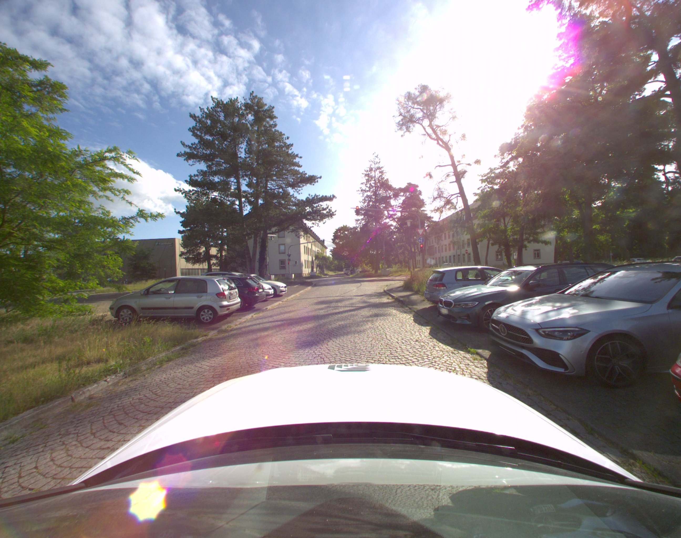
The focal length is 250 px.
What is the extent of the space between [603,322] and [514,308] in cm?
108

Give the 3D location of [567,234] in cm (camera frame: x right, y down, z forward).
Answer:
(1885, -278, 2164)

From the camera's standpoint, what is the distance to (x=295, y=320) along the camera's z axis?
26.4 ft

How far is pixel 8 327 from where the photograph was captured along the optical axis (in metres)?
6.42

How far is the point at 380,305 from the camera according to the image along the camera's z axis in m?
10.7

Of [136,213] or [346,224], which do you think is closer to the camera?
[136,213]

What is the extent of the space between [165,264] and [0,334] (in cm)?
6114

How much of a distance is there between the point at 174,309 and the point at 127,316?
4.77ft

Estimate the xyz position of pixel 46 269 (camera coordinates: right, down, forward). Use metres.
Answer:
(-9.60, 0.06, 8.20)

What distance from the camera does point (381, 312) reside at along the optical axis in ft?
28.8

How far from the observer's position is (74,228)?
7177 millimetres

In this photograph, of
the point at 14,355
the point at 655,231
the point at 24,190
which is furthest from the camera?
the point at 655,231

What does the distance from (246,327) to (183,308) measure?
232 cm

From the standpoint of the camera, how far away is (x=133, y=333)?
5414 mm

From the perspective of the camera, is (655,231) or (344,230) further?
(344,230)

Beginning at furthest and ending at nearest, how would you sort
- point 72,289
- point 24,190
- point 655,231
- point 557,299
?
1. point 655,231
2. point 72,289
3. point 24,190
4. point 557,299

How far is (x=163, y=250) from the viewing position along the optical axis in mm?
57749

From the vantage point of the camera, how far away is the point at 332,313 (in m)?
9.00

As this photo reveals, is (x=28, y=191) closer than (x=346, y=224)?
Yes

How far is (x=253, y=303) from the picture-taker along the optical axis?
10.7 meters

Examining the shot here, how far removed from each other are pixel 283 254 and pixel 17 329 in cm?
5105

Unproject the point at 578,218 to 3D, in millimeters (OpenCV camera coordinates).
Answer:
(18925, -3933, 20634)

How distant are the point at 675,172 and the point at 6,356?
1790cm
